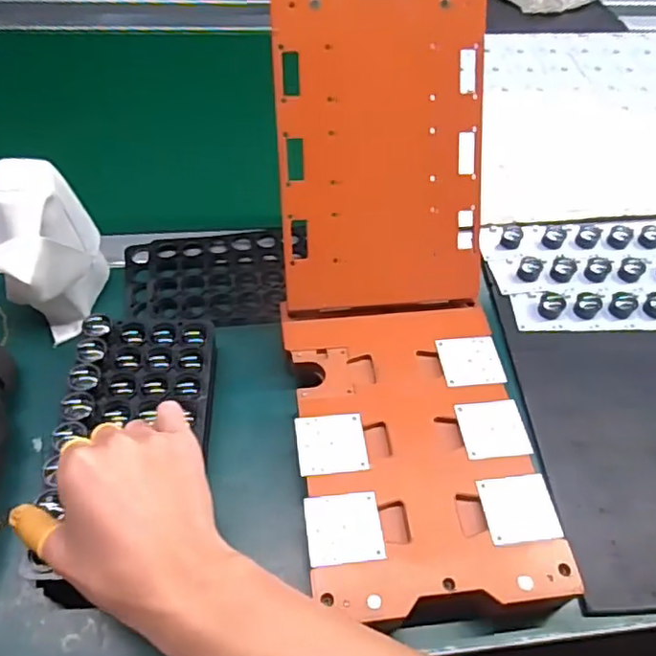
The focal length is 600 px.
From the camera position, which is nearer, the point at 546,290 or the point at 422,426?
the point at 422,426

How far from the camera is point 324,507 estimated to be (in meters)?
0.395

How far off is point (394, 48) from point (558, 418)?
1.029 ft

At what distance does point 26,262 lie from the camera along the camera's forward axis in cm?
43.3

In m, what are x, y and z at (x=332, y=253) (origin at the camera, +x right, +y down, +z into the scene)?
(0.004, -0.059, 0.474)

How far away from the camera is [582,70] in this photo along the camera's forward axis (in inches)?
30.83

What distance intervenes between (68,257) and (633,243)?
0.524 metres

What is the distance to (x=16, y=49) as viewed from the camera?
0.837 metres

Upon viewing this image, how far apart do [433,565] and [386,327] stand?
0.190 metres

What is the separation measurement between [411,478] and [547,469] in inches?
4.61

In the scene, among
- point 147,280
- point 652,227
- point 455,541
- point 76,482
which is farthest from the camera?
point 652,227

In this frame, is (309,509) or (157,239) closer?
(309,509)

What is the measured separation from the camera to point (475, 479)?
41.5cm

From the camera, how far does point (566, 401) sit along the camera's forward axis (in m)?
0.494

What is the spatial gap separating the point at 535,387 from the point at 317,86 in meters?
0.294

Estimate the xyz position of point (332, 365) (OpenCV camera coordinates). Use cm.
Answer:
(0.4, 2.9, 46.6)

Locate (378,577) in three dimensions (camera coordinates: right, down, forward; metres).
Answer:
(0.031, 0.155, 0.373)

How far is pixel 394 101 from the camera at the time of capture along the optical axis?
0.453 meters

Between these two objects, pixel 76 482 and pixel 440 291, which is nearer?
pixel 76 482

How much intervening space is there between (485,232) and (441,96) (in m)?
0.181

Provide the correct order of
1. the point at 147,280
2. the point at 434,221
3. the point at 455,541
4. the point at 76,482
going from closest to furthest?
the point at 76,482
the point at 455,541
the point at 434,221
the point at 147,280

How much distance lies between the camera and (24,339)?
499mm

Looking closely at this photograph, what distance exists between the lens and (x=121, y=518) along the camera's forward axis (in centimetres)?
30.7
